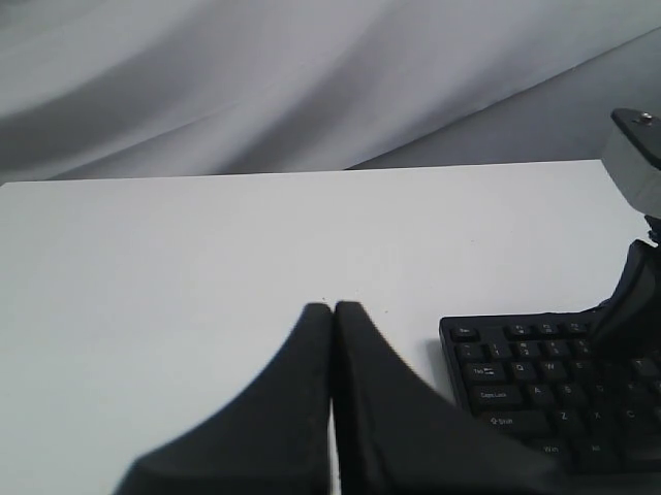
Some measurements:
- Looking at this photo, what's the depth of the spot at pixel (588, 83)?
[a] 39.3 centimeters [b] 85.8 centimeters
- b
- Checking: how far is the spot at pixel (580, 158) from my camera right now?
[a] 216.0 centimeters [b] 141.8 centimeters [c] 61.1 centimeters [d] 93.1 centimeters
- d
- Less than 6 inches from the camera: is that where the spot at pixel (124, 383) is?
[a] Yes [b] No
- b
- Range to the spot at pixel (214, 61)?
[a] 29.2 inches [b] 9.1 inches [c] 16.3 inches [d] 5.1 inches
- a
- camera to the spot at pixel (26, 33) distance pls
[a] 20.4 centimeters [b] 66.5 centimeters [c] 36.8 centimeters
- b
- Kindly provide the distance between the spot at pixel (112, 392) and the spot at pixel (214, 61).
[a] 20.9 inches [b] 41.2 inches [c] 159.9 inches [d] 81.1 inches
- a
